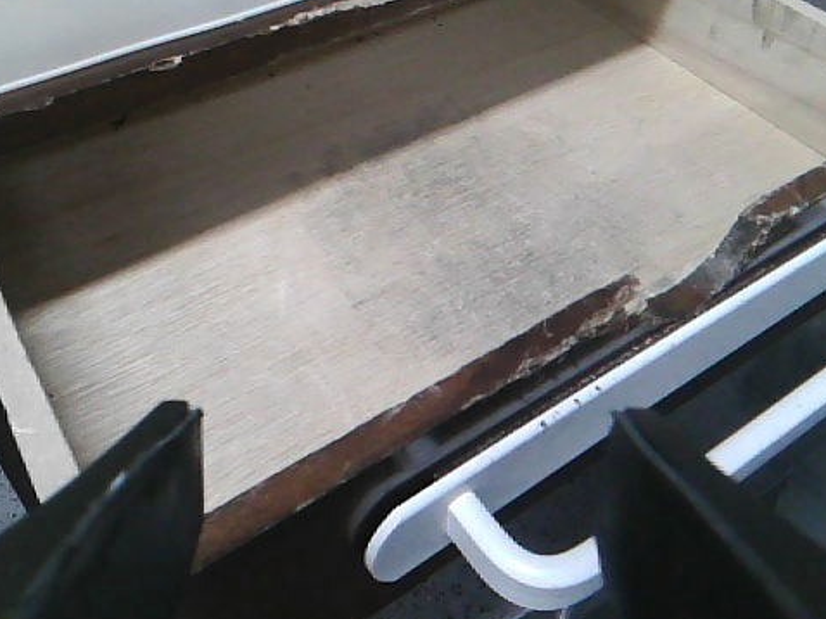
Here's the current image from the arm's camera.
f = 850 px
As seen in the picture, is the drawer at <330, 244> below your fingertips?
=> No.
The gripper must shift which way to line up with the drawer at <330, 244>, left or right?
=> Looks like left.
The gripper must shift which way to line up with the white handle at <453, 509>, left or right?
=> Looks like right.
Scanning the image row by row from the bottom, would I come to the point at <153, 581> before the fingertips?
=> Yes.
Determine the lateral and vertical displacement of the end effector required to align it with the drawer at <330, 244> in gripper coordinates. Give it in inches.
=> Shift 1.0 inches left and 1.8 inches down.
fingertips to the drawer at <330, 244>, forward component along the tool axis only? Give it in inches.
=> Roughly 7.7 inches ahead of the tips.
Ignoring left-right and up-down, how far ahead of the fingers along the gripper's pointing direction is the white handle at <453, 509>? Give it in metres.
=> 0.060 metres.
